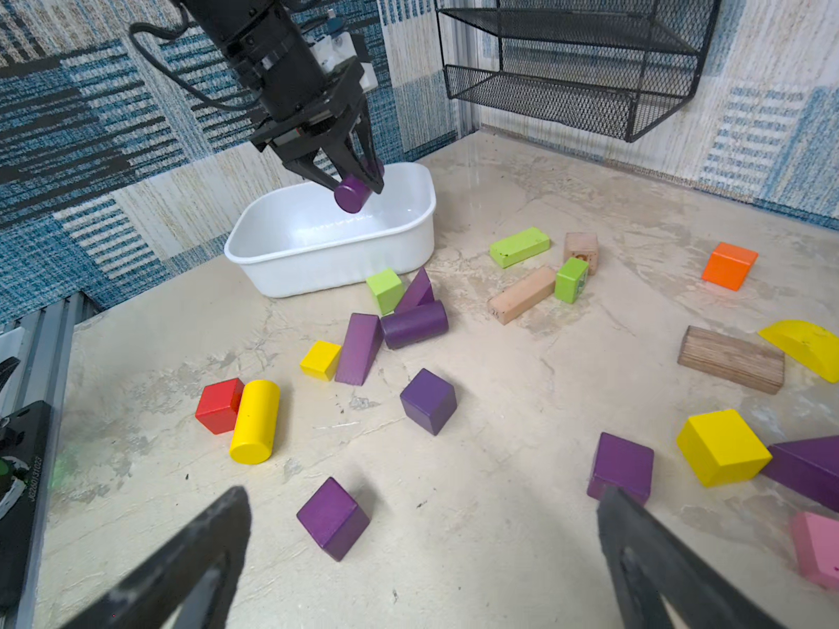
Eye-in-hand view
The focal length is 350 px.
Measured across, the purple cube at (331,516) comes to 39 mm.
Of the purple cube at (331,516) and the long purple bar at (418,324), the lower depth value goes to the purple cube.
